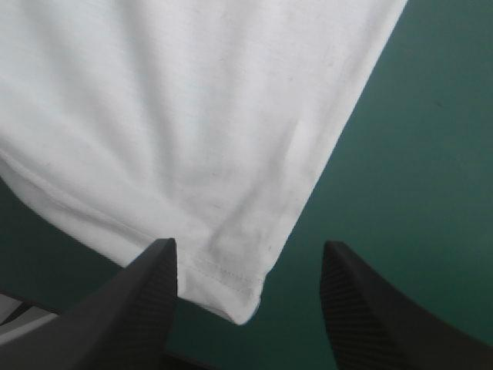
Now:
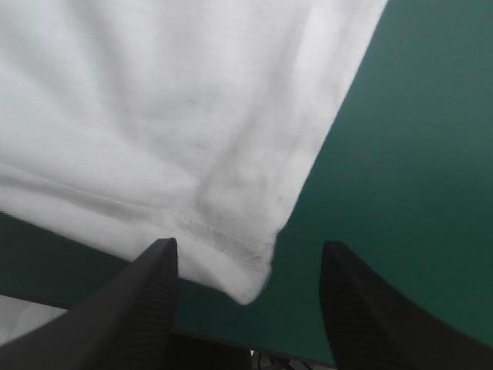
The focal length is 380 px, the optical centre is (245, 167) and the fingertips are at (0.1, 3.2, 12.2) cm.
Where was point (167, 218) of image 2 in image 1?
[187, 258]
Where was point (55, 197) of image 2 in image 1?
[115, 233]
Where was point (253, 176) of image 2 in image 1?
[252, 230]
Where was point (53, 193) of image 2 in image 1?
[113, 230]
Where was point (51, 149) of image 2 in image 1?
[117, 198]
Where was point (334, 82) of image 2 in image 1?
[311, 169]
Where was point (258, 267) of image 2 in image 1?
[250, 297]
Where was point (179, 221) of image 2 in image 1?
[195, 260]
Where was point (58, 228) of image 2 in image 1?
[113, 256]
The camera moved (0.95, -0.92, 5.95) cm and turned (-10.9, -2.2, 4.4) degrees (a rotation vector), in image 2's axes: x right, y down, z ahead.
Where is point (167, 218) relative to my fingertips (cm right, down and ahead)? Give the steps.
In image 1: (187, 258)
Lens distortion: small
Without the rotation = (187, 258) rotated by (10.9, 2.2, -4.4) degrees = (207, 187)
Parallax in x = 207 - 167 = 40 px
Pixels from centre = 207 - 245 = -38 px
Depth = (focal length * move right - pixels from centre * move ahead) / parallax = (380 * 0.95 - (-38) * 5.95) / 40 = (361 - (-226.1)) / 40 = 587.1 / 40 = 14.7 cm
Right of the camera = (x - centre x) * depth / focal length = (167 - 245) * 14.7 / 380 = -3.0 cm
Down from the camera = (y - centre y) * depth / focal length = (218 - 167) * 14.7 / 380 = 2.0 cm
Offset = (right, down, depth) - fingertips = (-3.0, 2.0, 14.7) - (0.1, 3.2, 12.2) = (-3.1, -1.2, 2.5) cm
Is that point where the fingertips would close? no
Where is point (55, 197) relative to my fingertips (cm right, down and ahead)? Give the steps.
In image 1: (115, 233)
Lens distortion: small
Without the rotation = (115, 233) rotated by (10.9, 2.2, -4.4) degrees = (136, 169)
Parallax in x = 136 - 55 = 81 px
Pixels from centre = 136 - 245 = -109 px
Depth = (focal length * move right - pixels from centre * move ahead) / parallax = (380 * 0.95 - (-109) * 5.95) / 81 = (361 - (-648.55)) / 81 = 1009.55 / 81 = 12.5 cm
Right of the camera = (x - centre x) * depth / focal length = (55 - 245) * 12.5 / 380 = -6.2 cm
Down from the camera = (y - centre y) * depth / focal length = (197 - 167) * 12.5 / 380 = 1.0 cm
Offset = (right, down, depth) - fingertips = (-6.2, 1.0, 12.5) - (0.1, 3.2, 12.2) = (-6.3, -2.2, 0.3) cm
Is that point where the fingertips would close? no
